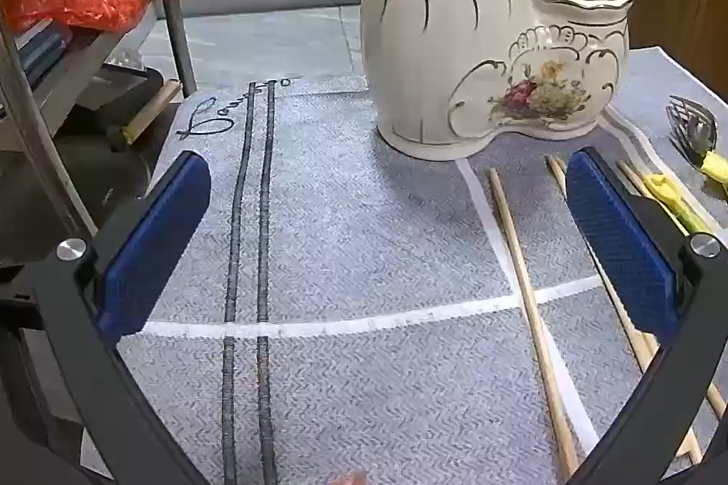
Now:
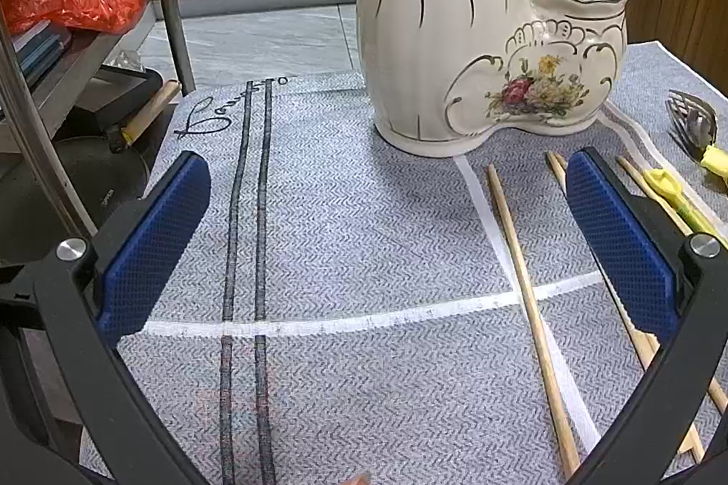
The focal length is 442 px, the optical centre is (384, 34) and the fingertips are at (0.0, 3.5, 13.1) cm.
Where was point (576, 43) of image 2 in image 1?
[579, 48]
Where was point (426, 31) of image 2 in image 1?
[430, 35]
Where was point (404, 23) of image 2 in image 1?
[409, 27]
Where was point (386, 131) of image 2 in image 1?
[388, 134]
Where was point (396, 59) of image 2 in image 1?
[400, 62]
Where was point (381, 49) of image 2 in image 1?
[385, 52]
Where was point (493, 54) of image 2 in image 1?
[496, 58]
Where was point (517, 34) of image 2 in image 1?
[520, 39]
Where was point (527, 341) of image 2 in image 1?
[528, 344]
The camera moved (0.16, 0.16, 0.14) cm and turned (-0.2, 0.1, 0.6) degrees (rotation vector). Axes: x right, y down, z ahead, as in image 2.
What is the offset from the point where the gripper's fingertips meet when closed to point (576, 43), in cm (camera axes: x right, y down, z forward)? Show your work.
Match in image 1: (579, 48)
Lens distortion: small
With the camera's turn undone = (579, 48) rotated by (0.2, -0.1, -0.6) degrees = (578, 44)
Shift in x = 578 - 576 = 2 px, too small to triangulate
Depth ≈ 23.1 cm
Right of the camera ≈ 10.8 cm
Down from the camera ≈ 0.5 cm
From the fingertips = (right, down, depth) - fingertips = (10.8, 0.5, 23.1) - (0.0, 3.5, 13.1) = (10.8, -3.0, 10.0) cm
Between the fingers? no
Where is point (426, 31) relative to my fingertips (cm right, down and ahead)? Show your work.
Match in image 1: (430, 35)
Lens distortion: small
With the camera's turn undone = (430, 35) rotated by (0.2, -0.1, -0.6) degrees = (429, 33)
Shift in x = 429 - 426 = 3 px, too small to triangulate
Depth ≈ 21.0 cm
Right of the camera = (x - centre x) · depth / focal length = (426 - 384) · 21.0 / 442 = 2.0 cm
Down from the camera = (y - centre y) · depth / focal length = (31 - 34) · 21.0 / 442 = -0.1 cm
From the fingertips = (right, down, depth) - fingertips = (2.0, -0.1, 21.0) - (0.0, 3.5, 13.1) = (2.0, -3.6, 7.9) cm
Between the fingers? no
